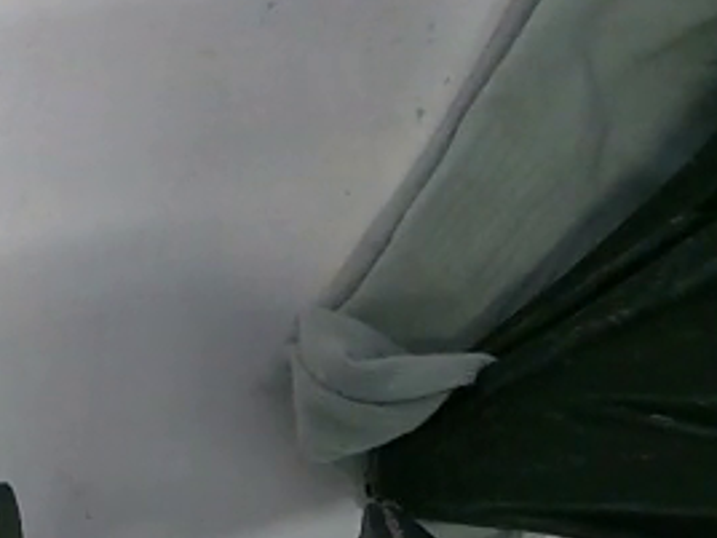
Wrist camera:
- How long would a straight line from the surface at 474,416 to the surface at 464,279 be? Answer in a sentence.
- Measured point to point, the surface at 474,416 and the surface at 464,279 are 3.1 cm apart.
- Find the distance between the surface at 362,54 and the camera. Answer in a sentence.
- Judging by eye, the surface at 362,54 is 17.8 cm from the camera.
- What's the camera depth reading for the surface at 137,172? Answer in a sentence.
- The picture puts the surface at 137,172 at a depth of 16.4 cm.
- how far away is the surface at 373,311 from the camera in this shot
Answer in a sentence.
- Relative to the camera, the surface at 373,311 sits at a depth of 18.5 cm.
